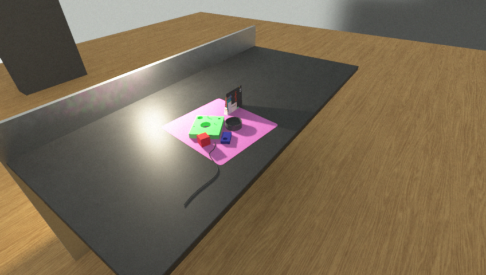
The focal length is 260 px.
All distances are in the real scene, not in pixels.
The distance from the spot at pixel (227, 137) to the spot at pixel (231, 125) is 7.0 centimeters.
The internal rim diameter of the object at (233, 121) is 7.1 centimeters.
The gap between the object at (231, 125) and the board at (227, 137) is 2.6 centimeters.
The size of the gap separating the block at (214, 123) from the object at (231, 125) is 1.2 centimeters.
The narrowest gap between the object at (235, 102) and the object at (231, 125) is 6.2 centimeters.
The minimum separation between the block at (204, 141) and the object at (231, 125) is 10.8 centimeters.
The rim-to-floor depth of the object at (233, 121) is 2.5 centimeters.
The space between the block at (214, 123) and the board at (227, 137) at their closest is 1.0 centimeters.
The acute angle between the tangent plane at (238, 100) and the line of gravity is 0 deg.
